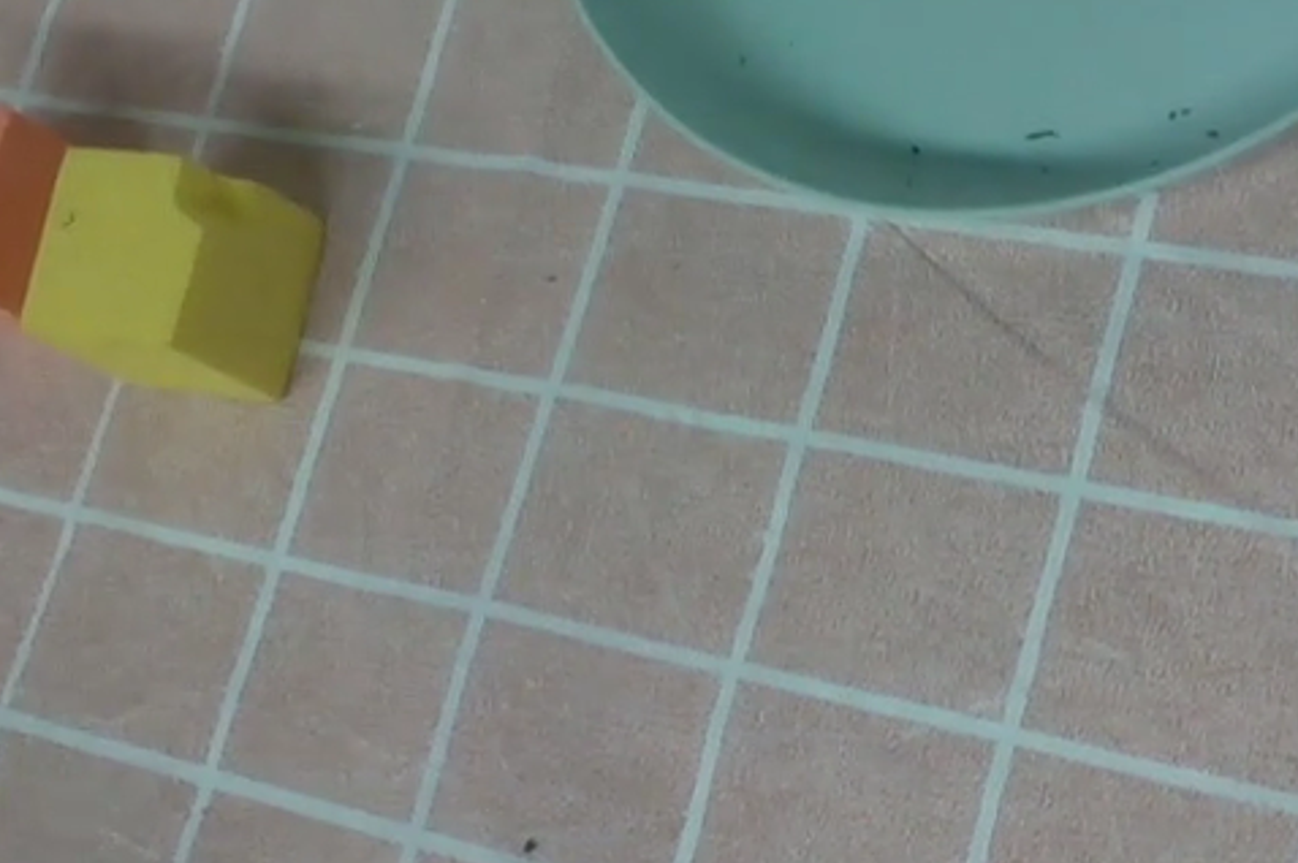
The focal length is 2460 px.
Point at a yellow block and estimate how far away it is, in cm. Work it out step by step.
Pixel: (186, 251)
Endpoints: (40, 239), (306, 308)
Size in pixels = sqrt((306 - 40)**2 + (308 - 239)**2) = 275 px
Real size ~ 4.8 cm
Depth = focal length * real size / size in pixels = 2460 * 4.8 / 275 = 42.9 cm
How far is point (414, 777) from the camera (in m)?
0.421
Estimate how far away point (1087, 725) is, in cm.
37.1
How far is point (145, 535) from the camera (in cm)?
46.0
